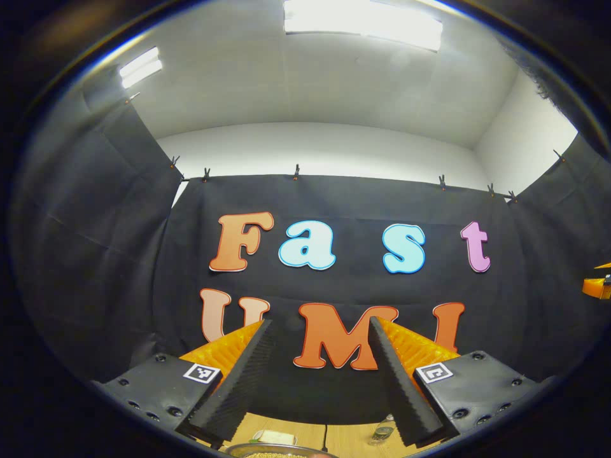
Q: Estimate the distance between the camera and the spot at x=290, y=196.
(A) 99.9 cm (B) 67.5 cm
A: A
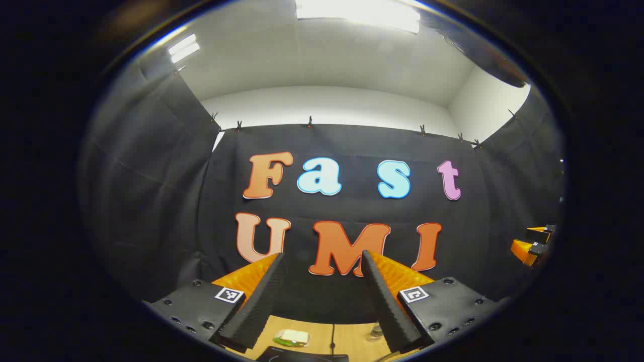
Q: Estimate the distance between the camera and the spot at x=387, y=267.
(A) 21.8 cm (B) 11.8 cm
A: B
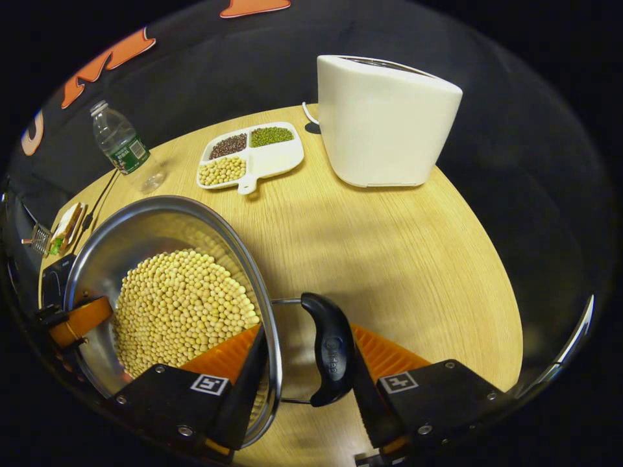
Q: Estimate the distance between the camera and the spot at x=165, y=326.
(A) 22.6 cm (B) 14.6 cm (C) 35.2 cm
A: B
